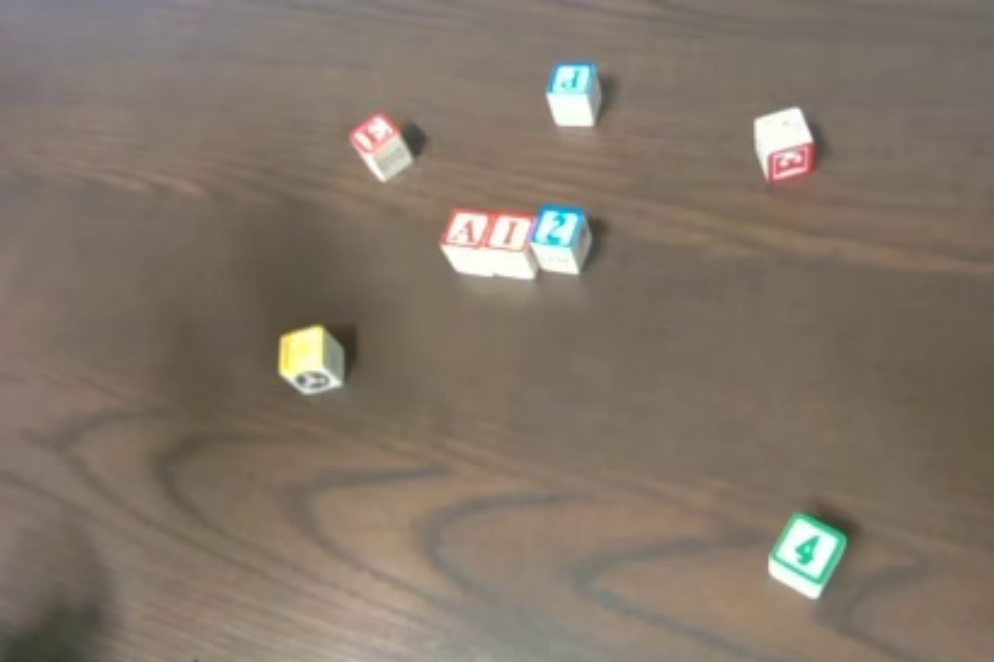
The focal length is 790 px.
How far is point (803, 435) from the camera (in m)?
0.451
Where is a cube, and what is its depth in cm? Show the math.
Position in the image: (808, 549)
Edges: (791, 585), (822, 522)
Apparent span = sqrt((822 - 791)^2 + (585 - 522)^2) = 70 px
True span: about 3.6 cm
Distance = focal length * true span / apparent span = 790 * 3.6 / 70 = 40.6 cm
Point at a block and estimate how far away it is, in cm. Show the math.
Position in the image: (781, 134)
Edges: (776, 112), (792, 175)
Apparent span = sqrt((792 - 776)^2 + (175 - 112)^2) = 65 px
True span: about 4.1 cm
Distance = focal length * true span / apparent span = 790 * 4.1 / 65 = 49.8 cm
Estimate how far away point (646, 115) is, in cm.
56.9
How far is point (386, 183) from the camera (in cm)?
59.2
